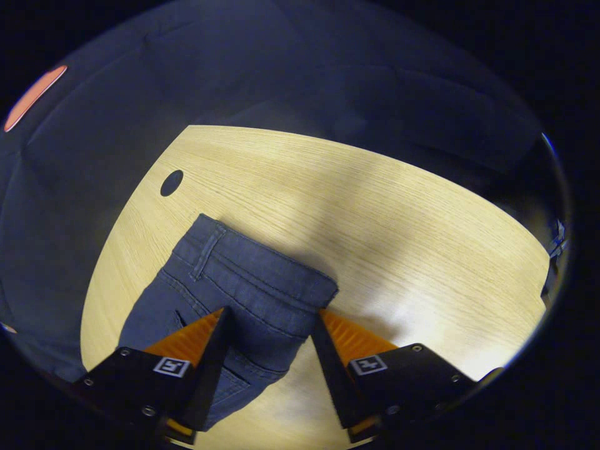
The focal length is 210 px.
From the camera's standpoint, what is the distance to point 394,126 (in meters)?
0.555

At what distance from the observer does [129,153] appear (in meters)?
0.274

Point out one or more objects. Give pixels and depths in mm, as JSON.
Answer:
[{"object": "table", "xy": [396, 212], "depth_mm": 170}]

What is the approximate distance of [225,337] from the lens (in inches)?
4.28

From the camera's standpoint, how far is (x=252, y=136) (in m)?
0.274

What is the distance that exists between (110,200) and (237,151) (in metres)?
0.319

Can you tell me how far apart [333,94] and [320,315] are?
58.8cm

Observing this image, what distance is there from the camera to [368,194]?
0.184m

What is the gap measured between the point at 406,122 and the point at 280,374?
0.771m

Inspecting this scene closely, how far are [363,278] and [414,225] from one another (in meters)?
0.071

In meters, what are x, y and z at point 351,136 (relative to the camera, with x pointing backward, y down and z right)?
(-0.602, -0.333, 0.184)

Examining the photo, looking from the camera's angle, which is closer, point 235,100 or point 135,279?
point 135,279

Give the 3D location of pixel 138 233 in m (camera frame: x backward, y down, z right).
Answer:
(-0.260, 0.014, -0.272)

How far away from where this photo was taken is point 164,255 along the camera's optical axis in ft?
0.717

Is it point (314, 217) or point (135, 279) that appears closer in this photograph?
point (314, 217)

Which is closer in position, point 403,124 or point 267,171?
point 267,171

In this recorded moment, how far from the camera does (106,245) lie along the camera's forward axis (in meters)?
0.293

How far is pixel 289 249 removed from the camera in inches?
7.03
